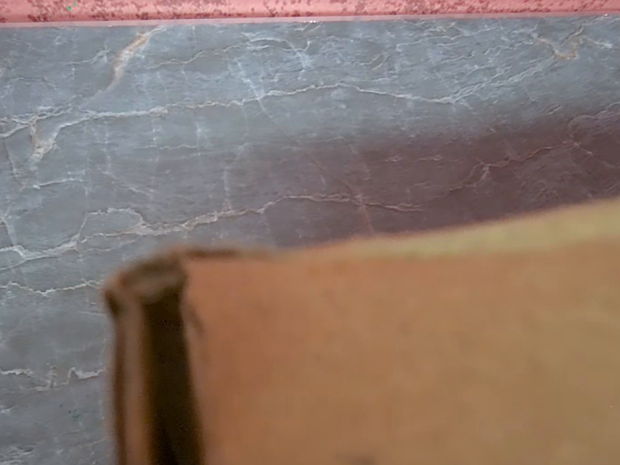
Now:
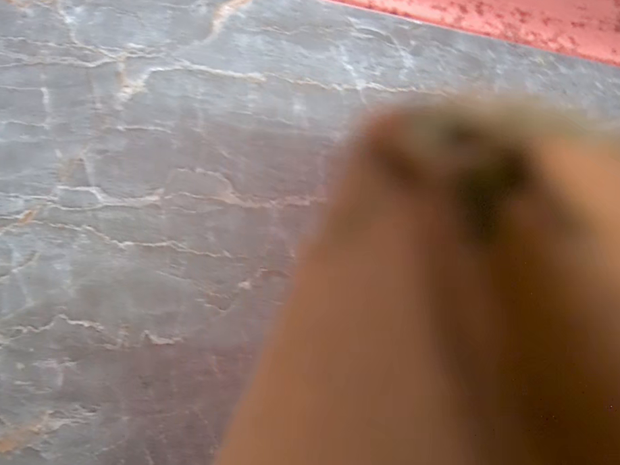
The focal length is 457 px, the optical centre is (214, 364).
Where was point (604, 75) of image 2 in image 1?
[510, 28]
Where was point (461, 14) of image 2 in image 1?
[361, 1]
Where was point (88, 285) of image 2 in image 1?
[16, 336]
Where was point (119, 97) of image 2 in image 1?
[33, 159]
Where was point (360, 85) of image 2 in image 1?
[259, 96]
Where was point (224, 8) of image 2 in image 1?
[124, 53]
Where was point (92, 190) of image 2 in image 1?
[15, 249]
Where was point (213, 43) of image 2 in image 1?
[115, 89]
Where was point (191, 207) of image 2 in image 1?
[105, 245]
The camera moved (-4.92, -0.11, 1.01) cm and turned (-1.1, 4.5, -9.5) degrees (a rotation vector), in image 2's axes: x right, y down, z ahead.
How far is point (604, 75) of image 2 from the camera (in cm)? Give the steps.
Same point in image 1: (510, 28)
Lens distortion: small, but non-square pixels can throw off triangulation
Estimated depth: about 27.1 cm
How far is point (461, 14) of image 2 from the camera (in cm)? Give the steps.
Same point in image 1: (361, 1)
Lens distortion: small, but non-square pixels can throw off triangulation
Estimated depth: about 27.9 cm
